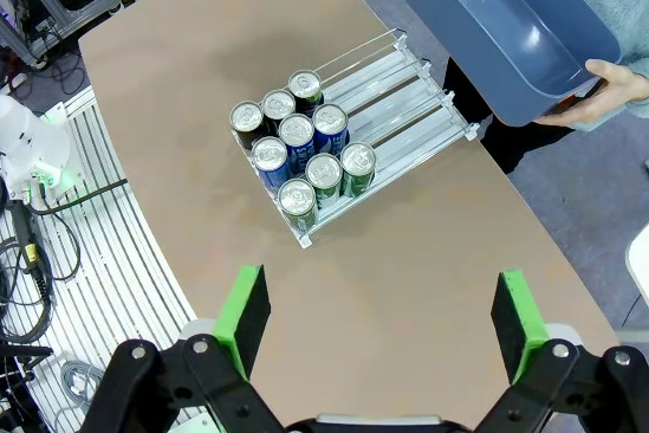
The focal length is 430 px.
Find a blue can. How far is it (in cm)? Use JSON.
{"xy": [268, 152], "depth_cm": 59.2}
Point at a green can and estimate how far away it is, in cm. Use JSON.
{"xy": [357, 157], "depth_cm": 60.4}
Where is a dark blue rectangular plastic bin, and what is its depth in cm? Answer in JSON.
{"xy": [514, 25], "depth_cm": 61.5}
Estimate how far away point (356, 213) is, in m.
0.719
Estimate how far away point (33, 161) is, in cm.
71.0
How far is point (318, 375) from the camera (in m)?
0.624
